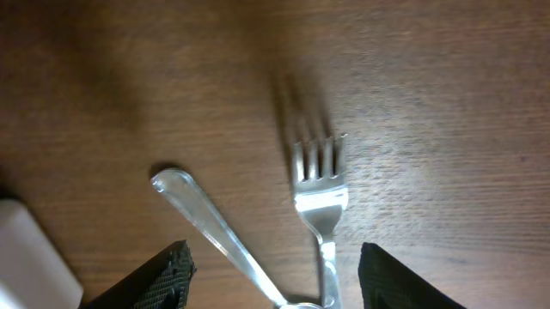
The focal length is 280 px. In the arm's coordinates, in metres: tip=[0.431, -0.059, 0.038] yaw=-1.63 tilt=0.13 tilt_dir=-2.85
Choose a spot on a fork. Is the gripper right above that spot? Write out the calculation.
Fork: at (320, 187)
Where the gripper would land: (268, 175)
Error right in the picture ≈ 0.025 m
Error up in the picture ≈ -0.006 m
Picture right, in the arm's axes = (cos(yaw), sin(yaw)) = (cos(-1.63), sin(-1.63)) = (-0.059, -0.998)
Picture up, in the arm's axes = (-sin(yaw), cos(yaw)) = (0.998, -0.059)
Move = error right × picture right + error up × picture up = 0.025 × (-0.059, -0.998) + (-0.006) × (0.998, -0.059) = (-0.007, -0.025) m
Target = tip + move = (0.431, -0.059) + (-0.007, -0.025) = (0.424, -0.084) m
Length of the move = √((-0.007)² + (-0.025)²) = 0.026 m
Lined up (within 0.02 m)? 0.026 ≥ 0.02, so no
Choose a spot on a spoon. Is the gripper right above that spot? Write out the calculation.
Spoon: at (173, 181)
Where the gripper would land: (268, 175)
Error right in the picture ≈ -0.046 m
Error up in the picture ≈ -0.002 m
Picture right, in the arm's axes = (cos(yaw), sin(yaw)) = (cos(-1.63), sin(-1.63)) = (-0.059, -0.998)
Picture up, in the arm's axes = (-sin(yaw), cos(yaw)) = (0.998, -0.059)
Move = error right × picture right + error up × picture up = -0.046 × (-0.059, -0.998) + (-0.002) × (0.998, -0.059) = (0.001, 0.046) m
Target = tip + move = (0.431, -0.059) + (0.001, 0.046) = (0.432, -0.013) m
Length of the move = √(0.001² + 0.046²) = 0.046 m
Lined up (within 0.02 m)? 0.046 ≥ 0.02, so no
